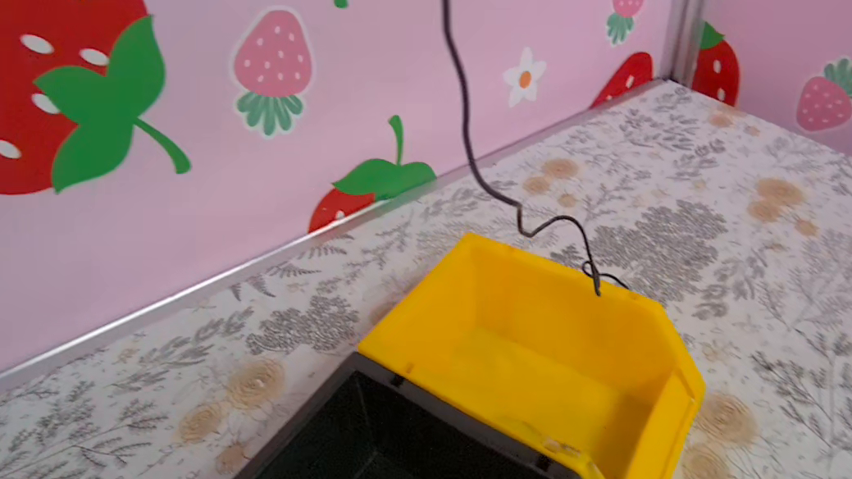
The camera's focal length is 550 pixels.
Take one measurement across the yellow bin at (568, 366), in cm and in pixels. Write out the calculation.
True span: about 18.4 cm
Edges: (433, 271), (680, 455)
Span in pixels = sqrt((680 - 433)^2 + (455 - 271)^2) = 308 px
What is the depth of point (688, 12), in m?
0.737
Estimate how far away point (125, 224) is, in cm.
44.0
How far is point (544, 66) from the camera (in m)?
0.645
